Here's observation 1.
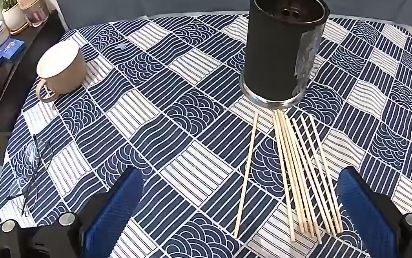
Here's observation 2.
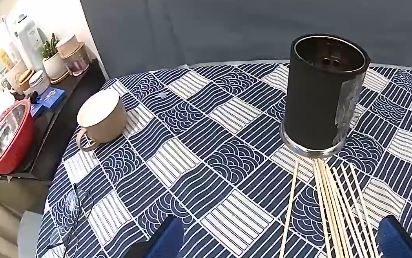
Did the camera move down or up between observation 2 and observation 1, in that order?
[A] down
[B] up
[A]
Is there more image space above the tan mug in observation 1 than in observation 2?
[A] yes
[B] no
[B]
